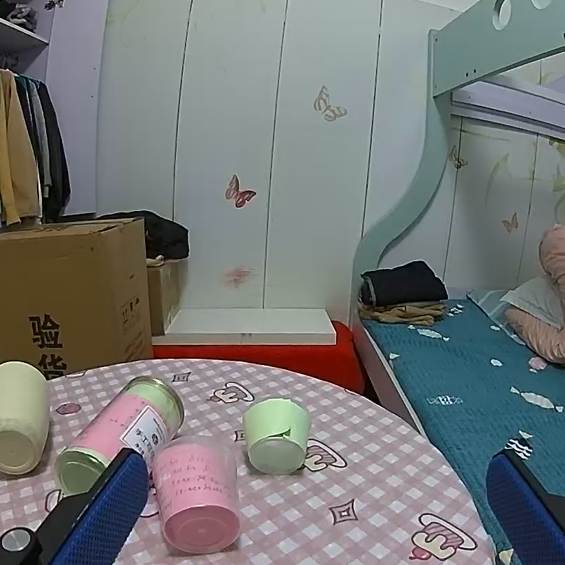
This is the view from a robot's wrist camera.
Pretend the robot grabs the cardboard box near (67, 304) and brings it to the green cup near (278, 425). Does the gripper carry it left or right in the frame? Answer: right
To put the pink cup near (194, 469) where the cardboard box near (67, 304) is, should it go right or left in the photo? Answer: left
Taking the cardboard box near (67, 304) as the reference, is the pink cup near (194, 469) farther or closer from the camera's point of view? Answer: closer
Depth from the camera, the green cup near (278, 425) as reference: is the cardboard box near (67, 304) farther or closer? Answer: farther
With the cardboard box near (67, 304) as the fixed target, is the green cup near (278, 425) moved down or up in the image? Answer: up
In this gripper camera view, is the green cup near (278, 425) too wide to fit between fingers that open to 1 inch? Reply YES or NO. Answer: YES
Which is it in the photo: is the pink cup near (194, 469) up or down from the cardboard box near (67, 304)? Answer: down
